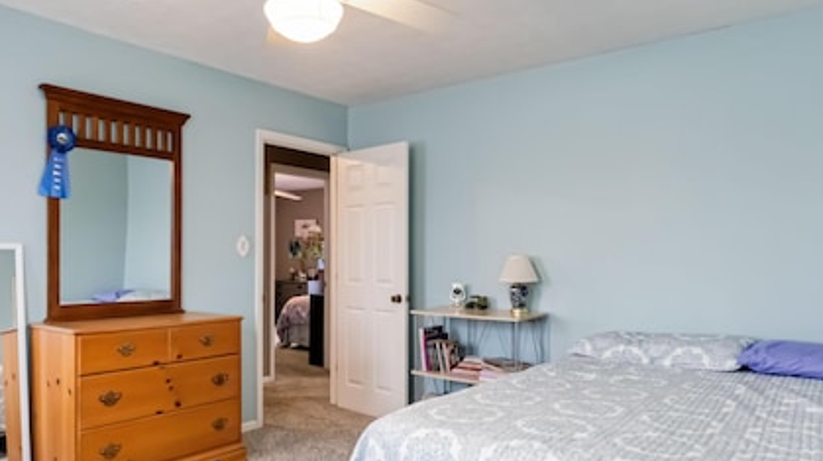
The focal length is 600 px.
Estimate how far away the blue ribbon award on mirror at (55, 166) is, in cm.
313.3
